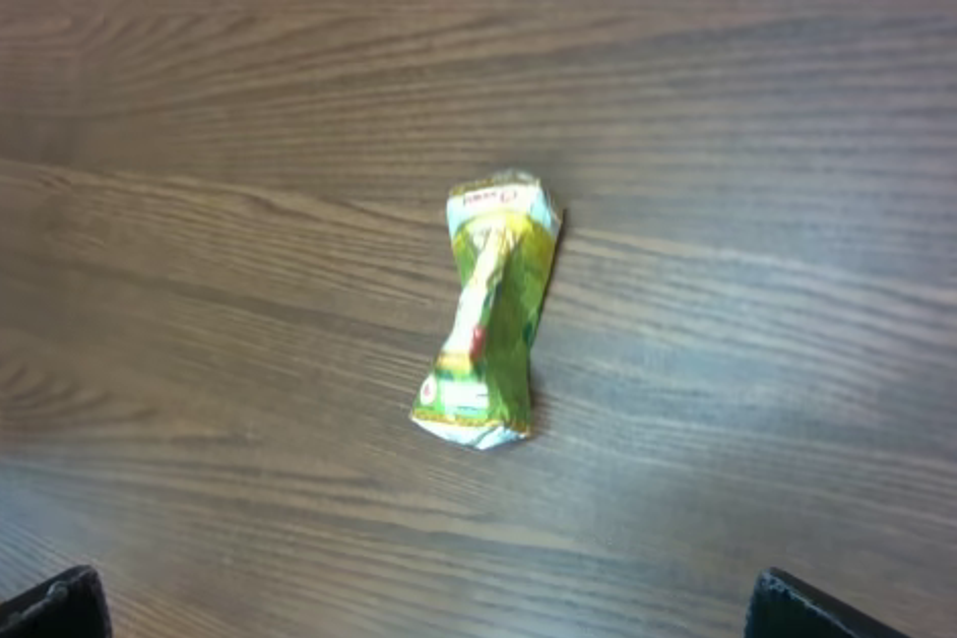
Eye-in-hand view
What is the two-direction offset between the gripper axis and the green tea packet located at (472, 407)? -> 2.2 centimetres to the right / 7.7 centimetres down
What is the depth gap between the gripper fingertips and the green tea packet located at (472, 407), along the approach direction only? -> 20.1 centimetres
